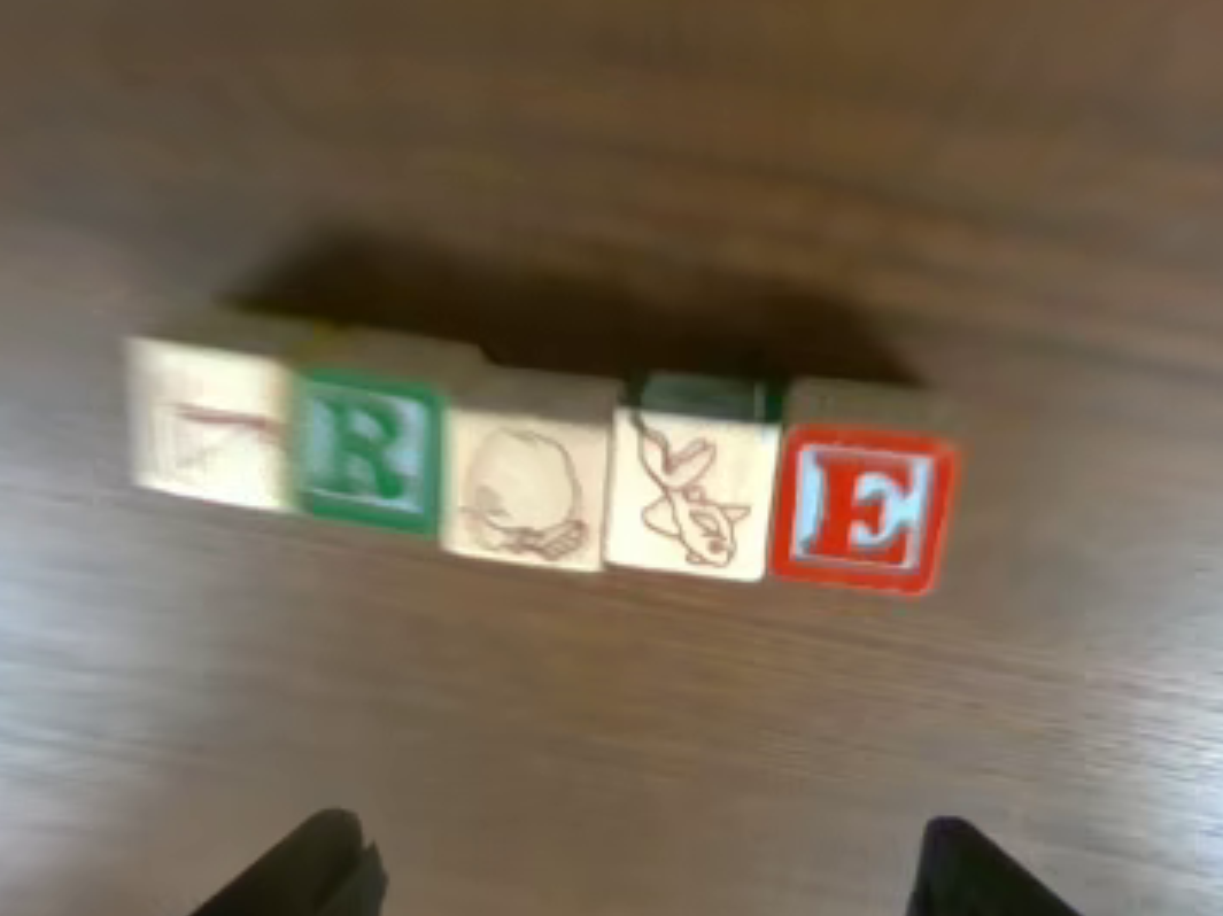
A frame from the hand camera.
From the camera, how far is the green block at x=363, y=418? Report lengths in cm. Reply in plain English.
From the lens, the green block at x=363, y=418 is about 20.8 cm away.
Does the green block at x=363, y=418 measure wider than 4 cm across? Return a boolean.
False
